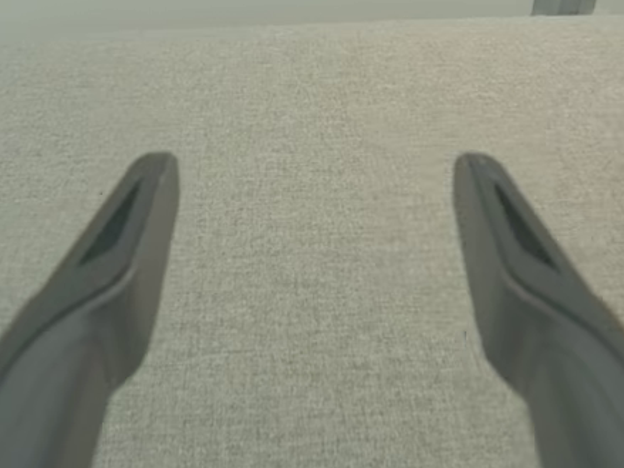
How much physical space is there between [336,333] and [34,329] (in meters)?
0.176

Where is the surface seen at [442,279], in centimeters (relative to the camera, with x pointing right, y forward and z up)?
(4.8, 26.3, -1.6)

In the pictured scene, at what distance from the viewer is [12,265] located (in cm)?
27.3

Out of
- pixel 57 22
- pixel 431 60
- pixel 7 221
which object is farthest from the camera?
pixel 57 22

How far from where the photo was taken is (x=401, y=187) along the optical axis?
0.302 m

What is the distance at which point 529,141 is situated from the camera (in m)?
0.326

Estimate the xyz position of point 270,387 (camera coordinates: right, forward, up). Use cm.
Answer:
(-1.4, 23.2, -4.9)

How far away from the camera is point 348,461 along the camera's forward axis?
215mm

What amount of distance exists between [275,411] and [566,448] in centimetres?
15.7

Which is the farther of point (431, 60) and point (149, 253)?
point (431, 60)

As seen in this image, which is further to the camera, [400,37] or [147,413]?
[400,37]

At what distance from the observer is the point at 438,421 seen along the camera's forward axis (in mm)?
223

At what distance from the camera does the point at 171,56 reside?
415mm

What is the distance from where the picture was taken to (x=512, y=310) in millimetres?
88

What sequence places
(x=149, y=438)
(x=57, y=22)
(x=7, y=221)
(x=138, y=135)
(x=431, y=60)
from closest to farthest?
(x=149, y=438) < (x=7, y=221) < (x=138, y=135) < (x=431, y=60) < (x=57, y=22)

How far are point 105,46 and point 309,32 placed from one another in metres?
0.133

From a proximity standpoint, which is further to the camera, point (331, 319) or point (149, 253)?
point (331, 319)

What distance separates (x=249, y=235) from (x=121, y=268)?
0.654ft

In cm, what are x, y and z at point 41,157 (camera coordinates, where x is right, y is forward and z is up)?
(-13.0, 32.8, 3.7)

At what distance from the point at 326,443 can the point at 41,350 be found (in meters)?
0.158

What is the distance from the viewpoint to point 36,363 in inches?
2.83

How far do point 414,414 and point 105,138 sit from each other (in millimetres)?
202

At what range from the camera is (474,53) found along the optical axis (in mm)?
408
